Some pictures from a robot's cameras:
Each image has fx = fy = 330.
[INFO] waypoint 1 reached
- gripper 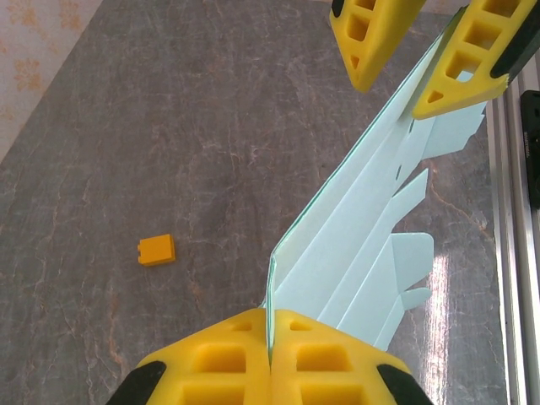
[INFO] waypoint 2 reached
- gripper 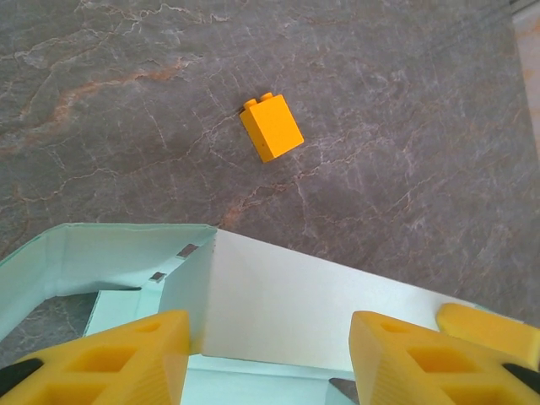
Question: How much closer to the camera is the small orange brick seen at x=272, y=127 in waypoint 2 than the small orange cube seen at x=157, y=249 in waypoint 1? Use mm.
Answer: 182 mm

